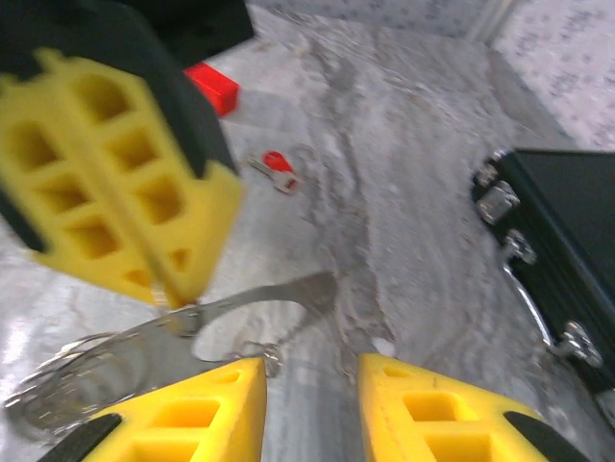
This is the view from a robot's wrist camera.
Can you see whether point (109, 241) or point (451, 200) is farther from the camera?

point (451, 200)

Which is the closer of the two, the small red block at (213, 87) or point (240, 306)?

point (240, 306)

Would you say the red key at (280, 166) sits under 6.6 inches away from the camera? Return a boolean.

false

What's the as-the-crow-flies distance from the red key at (280, 166) to the small red block at (213, 87), in inches? A rough figure will do. Digits only.

4

What's the distance between point (451, 200) and point (109, 241), in inches? A rough figure will do. Digits only.

15

Which is at less depth: point (457, 233) or point (164, 288)?

point (164, 288)

What's the z-distance of point (327, 248) from the camera, in inches? A rough figure will do. Digits only.

13

Tell me the distance from the viewpoint to point (601, 431). In inches, please. A rough figure will do. Digits only.

12

